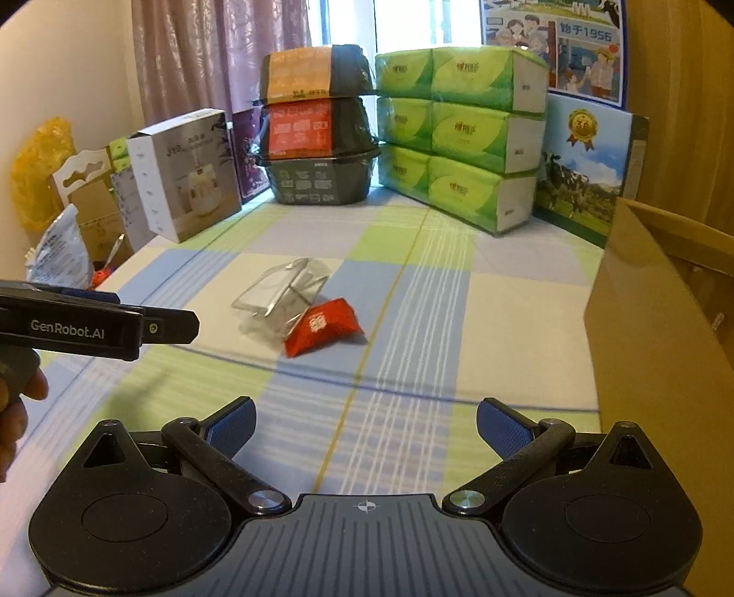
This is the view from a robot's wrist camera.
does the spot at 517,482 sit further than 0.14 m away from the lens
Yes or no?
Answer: no
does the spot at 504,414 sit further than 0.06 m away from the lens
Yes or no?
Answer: yes
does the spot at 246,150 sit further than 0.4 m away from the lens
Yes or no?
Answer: yes
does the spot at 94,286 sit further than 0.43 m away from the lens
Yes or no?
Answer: yes
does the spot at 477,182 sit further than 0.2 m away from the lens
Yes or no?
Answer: yes
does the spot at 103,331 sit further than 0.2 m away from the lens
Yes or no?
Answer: no
